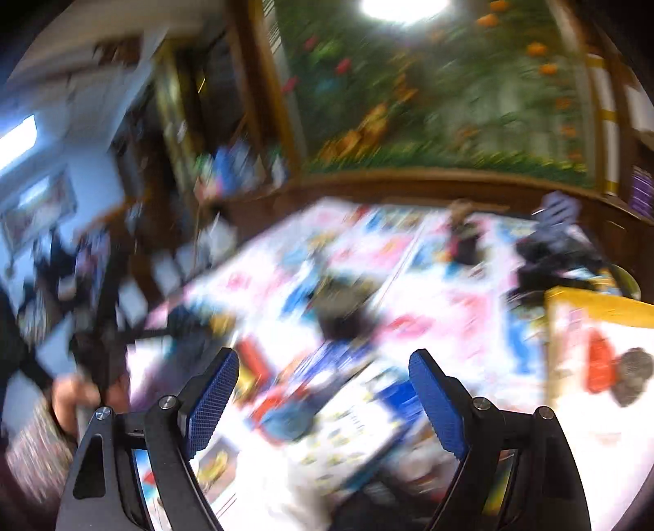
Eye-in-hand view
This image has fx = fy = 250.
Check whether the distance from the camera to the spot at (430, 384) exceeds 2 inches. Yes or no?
yes

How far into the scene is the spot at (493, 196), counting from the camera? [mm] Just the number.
938

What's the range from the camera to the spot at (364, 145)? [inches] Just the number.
48.3

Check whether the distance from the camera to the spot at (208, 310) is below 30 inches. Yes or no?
yes

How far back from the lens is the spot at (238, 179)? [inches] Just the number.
65.2

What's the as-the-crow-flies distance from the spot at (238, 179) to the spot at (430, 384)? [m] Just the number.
1.876

